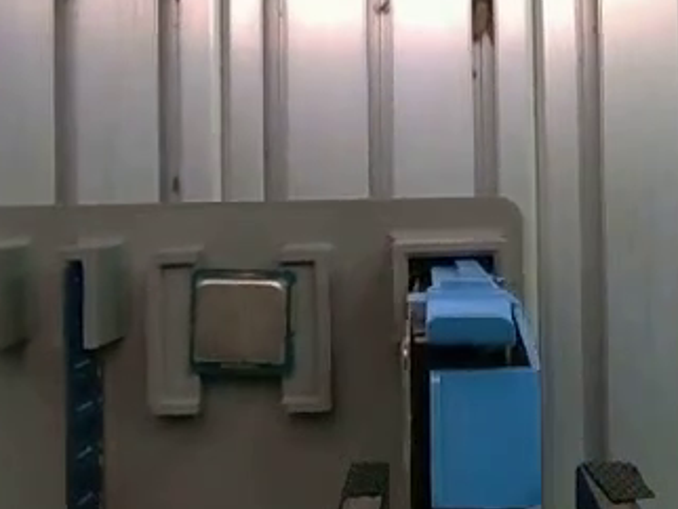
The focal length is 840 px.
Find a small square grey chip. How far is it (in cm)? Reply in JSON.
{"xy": [241, 306], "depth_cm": 29.5}
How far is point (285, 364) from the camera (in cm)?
29.7
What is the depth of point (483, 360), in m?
0.160
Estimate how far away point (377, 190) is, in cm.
32.0
